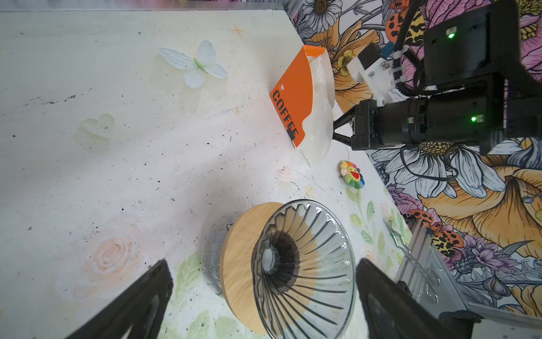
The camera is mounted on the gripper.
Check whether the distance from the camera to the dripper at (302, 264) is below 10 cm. no
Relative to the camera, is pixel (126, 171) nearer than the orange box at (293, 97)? yes
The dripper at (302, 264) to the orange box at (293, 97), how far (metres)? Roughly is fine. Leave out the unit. 0.27
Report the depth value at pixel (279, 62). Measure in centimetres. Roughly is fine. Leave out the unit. 47
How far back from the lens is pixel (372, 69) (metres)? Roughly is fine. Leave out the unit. 0.28
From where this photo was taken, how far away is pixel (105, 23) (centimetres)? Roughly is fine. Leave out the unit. 30
